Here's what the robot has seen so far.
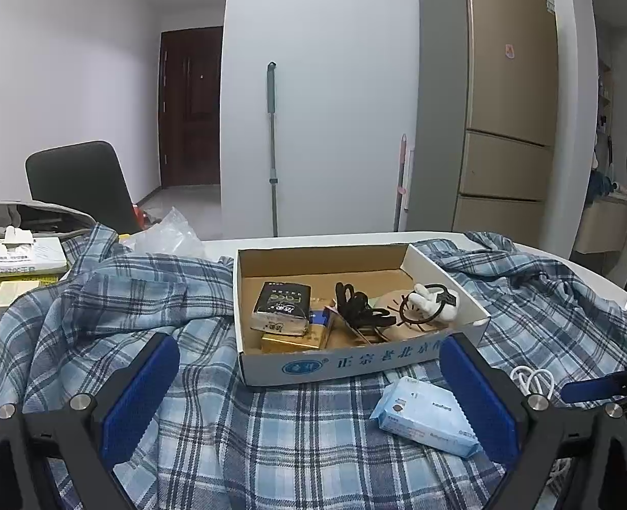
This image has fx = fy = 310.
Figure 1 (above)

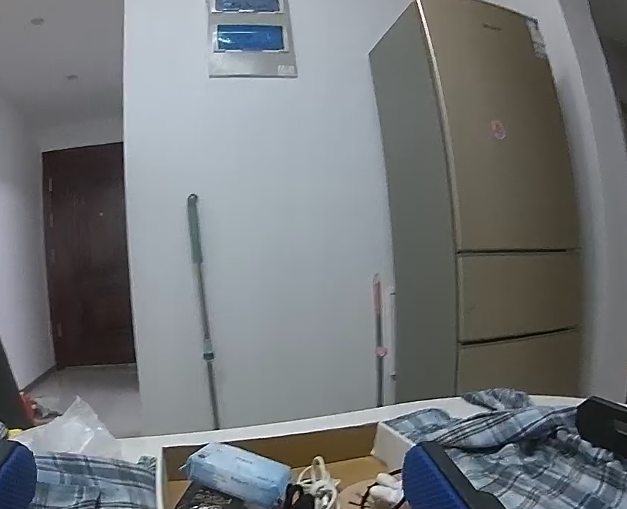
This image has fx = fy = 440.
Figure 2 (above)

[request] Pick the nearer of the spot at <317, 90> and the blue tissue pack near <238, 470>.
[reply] The blue tissue pack near <238, 470> is in front.
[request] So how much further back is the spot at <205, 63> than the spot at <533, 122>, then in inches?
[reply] Something like 10.0 in.
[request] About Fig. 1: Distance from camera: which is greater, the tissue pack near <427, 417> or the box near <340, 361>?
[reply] The box is further away.
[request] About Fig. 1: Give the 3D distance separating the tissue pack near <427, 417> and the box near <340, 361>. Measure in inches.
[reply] About 3.3 in apart.
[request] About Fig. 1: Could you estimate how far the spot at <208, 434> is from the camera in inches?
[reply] The spot at <208, 434> sits about 7.1 in away.
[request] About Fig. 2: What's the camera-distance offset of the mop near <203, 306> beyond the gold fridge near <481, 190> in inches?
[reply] Roughly 10.6 in farther from the camera.
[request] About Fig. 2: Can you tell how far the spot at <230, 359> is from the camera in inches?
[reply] The spot at <230, 359> sits about 58.8 in away.
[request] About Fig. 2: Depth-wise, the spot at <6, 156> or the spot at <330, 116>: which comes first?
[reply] Pretty sure it's the spot at <330, 116>.
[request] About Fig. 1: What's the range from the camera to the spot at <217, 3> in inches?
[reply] The spot at <217, 3> sits about 112.5 in away.
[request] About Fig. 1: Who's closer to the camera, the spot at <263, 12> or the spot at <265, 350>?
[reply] It looks like the spot at <265, 350> is nearer.
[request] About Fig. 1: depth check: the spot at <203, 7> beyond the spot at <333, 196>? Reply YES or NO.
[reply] YES.
